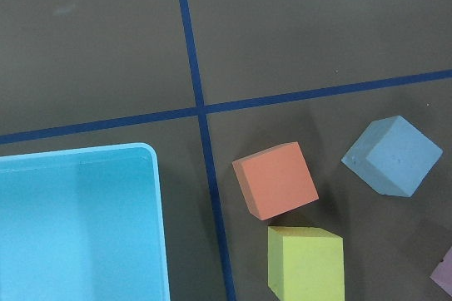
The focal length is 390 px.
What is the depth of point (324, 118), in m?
0.455
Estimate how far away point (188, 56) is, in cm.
45.7
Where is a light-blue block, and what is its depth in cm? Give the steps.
Position in the image: (391, 155)
Edges: (363, 132), (421, 180)
Size in pixels = sqrt((421 - 363)**2 + (180 - 132)**2) = 75 px
True size ~ 7.7 cm
Distance = focal length * true size / size in pixels = 390 * 7.7 / 75 = 40.0 cm
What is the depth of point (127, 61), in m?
0.452
